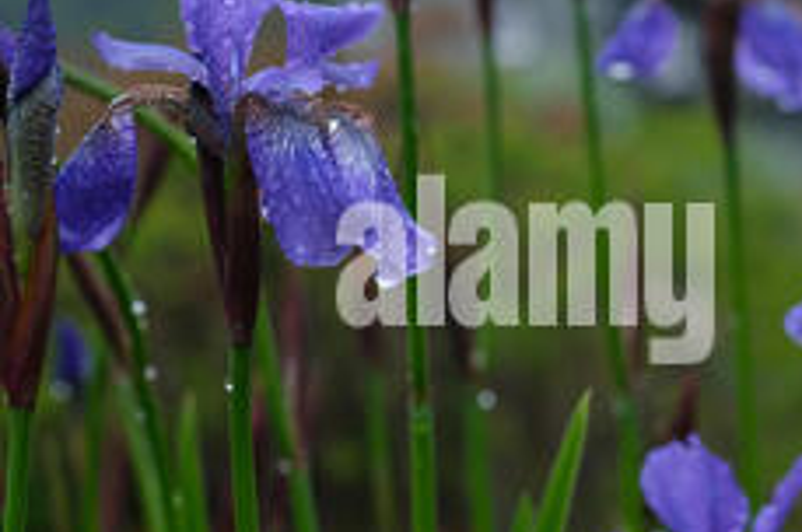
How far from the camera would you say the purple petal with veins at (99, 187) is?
Roughly 78.6 centimeters.

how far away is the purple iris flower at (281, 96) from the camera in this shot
Depth: 78.2 centimeters.

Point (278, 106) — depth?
Close to 77.7 centimeters.

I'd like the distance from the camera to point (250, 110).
77.8 centimeters.

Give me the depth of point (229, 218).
77.1 centimeters from the camera.

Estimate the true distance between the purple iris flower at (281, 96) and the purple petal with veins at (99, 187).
About 4.9 centimeters, straight-line.

